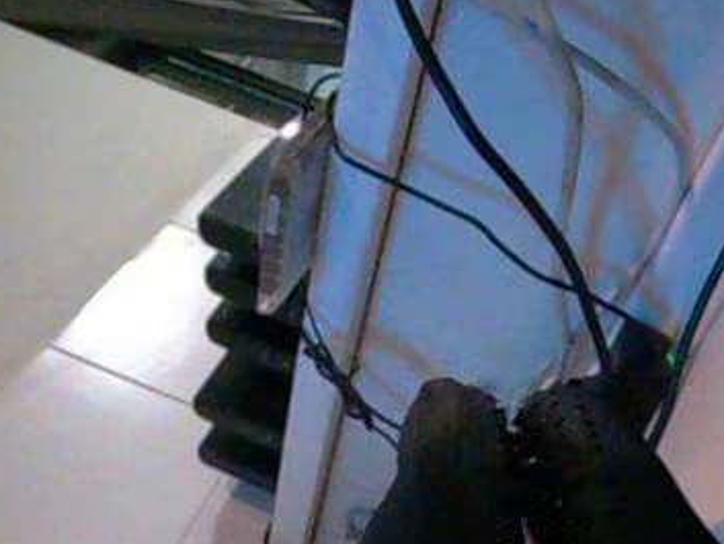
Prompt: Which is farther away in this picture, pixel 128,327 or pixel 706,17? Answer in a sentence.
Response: Pixel 128,327, it's more distant.

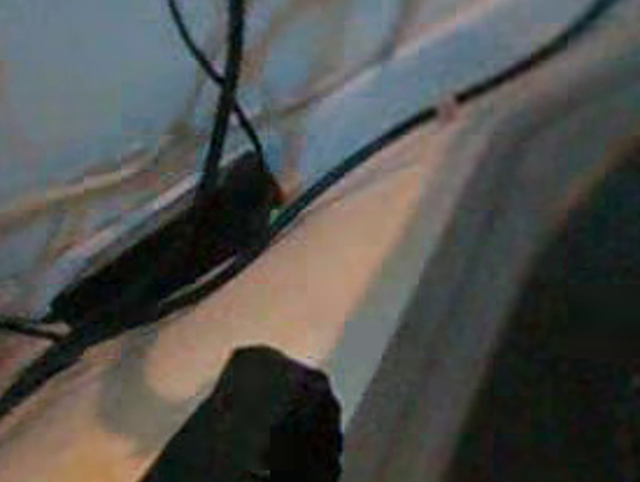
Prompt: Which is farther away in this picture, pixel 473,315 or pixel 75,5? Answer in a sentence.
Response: Pixel 75,5, it's more distant.

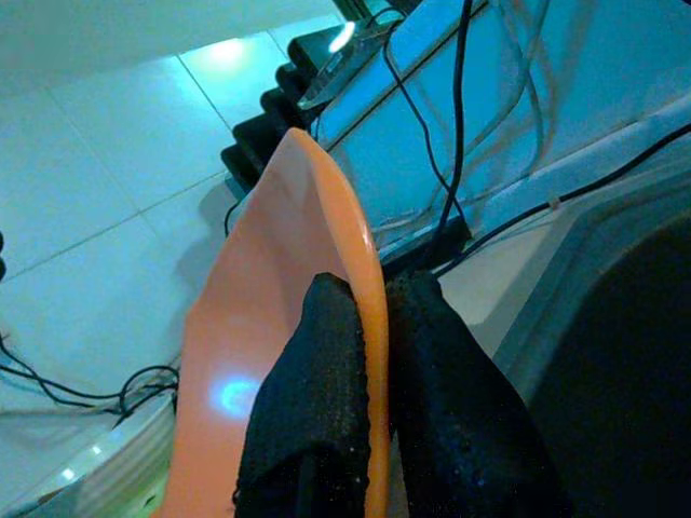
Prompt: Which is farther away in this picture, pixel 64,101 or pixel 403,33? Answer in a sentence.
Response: Pixel 64,101, it's more distant.

